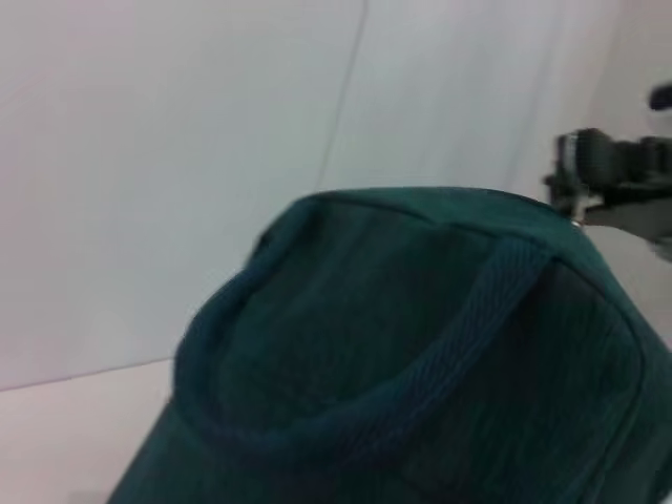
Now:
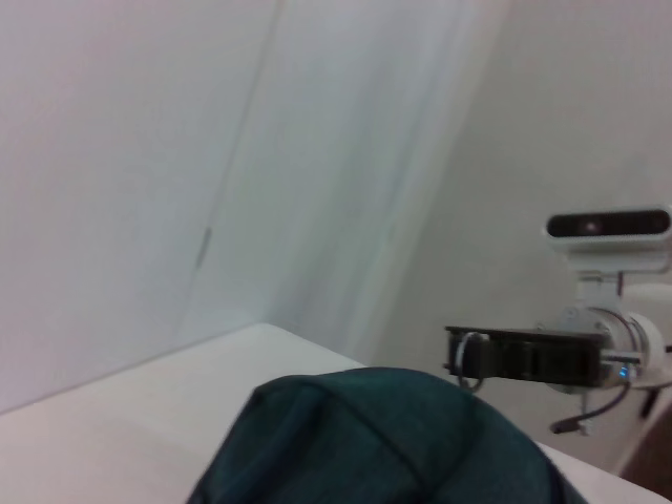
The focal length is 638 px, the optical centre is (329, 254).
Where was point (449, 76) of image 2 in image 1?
[566, 78]
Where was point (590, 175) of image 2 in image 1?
out of view
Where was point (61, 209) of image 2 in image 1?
[181, 161]
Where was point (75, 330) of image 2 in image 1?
[198, 289]
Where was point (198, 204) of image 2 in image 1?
[309, 178]
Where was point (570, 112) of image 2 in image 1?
out of view
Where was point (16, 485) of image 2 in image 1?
[143, 414]
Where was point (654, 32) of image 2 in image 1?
out of view
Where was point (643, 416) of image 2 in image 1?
out of view
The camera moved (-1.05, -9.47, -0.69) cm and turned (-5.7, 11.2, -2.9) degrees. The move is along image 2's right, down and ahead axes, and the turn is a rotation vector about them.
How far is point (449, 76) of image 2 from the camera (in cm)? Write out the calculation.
In image 1: (566, 78)
Lens distortion: small
Without the rotation = (566, 78) rotated by (5.7, -11.2, 2.9) degrees = (447, 28)
Parallax in y = 28 - 76 = -48 px
Pixels from centre = 28 - 254 = -226 px
Depth = (focal length * move down - pixels from centre * move ahead) / parallax = (638 * (-9.47) - (-226) * (-0.69)) / (-48) = (-6041.86 - 155.94) / (-48) = -6197.8 / (-48) = 129.1 cm
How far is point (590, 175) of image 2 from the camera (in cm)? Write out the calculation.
In image 1: out of view, so can't triangulate
Depth: about 155.3 cm
